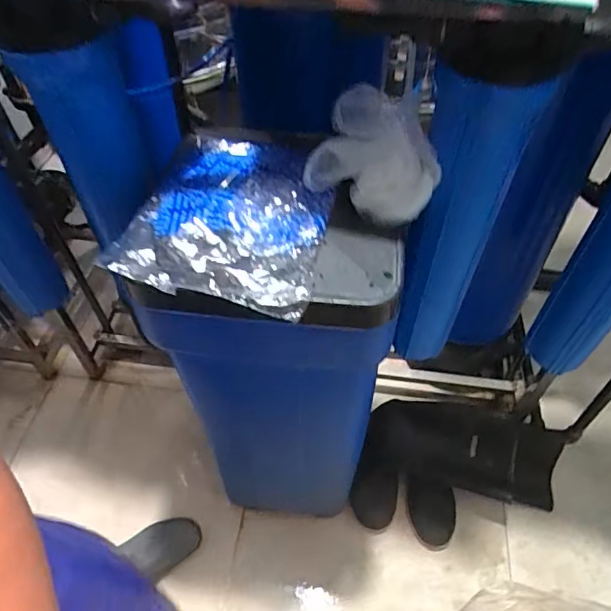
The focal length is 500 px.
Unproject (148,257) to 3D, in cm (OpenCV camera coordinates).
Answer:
(-17.8, -5.5, 56.7)

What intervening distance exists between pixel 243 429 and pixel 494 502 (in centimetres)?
64.2

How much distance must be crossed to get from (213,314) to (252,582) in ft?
2.693

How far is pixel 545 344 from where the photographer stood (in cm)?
85.3

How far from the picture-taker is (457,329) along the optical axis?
121.6 centimetres

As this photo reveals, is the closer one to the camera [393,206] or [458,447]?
[393,206]

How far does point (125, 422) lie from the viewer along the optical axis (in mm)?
1425

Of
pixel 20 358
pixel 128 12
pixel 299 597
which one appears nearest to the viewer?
pixel 128 12

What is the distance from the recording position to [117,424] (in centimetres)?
142.6

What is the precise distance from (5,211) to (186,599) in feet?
2.872

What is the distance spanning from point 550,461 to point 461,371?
303 mm

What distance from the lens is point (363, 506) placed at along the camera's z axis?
1.168 metres

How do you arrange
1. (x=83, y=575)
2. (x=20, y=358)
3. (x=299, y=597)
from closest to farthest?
(x=83, y=575), (x=299, y=597), (x=20, y=358)

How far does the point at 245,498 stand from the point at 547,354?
73.2 cm

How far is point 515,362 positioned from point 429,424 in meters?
0.294

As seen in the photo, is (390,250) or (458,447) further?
(458,447)

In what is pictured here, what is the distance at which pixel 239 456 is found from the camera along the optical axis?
102.7 cm

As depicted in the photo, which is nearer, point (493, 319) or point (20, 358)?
point (493, 319)

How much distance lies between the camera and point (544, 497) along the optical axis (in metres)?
1.165

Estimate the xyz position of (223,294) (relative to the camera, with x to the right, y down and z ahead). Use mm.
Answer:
(-86, -11, 527)

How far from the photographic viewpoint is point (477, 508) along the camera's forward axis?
1.143 m

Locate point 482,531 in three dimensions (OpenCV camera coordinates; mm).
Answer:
(398, 508, 1122)

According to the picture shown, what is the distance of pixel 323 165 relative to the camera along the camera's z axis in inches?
23.43
